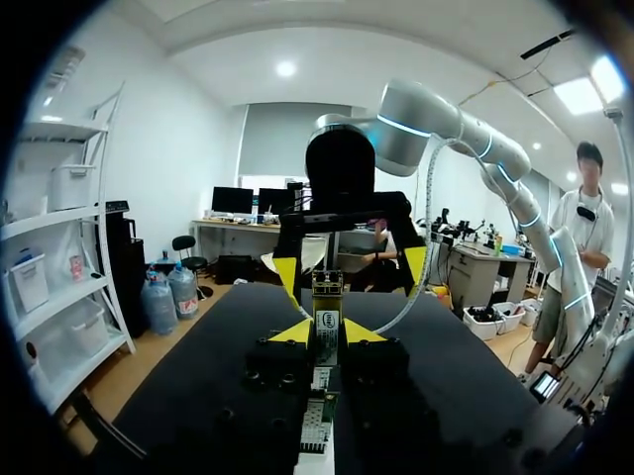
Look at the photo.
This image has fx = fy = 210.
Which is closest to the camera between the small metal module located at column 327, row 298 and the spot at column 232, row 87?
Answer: The small metal module located at column 327, row 298
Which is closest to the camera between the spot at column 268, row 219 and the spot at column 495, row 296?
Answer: The spot at column 495, row 296
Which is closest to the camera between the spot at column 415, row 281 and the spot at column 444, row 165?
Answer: The spot at column 415, row 281
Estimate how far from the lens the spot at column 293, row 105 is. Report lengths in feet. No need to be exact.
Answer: ~9 feet
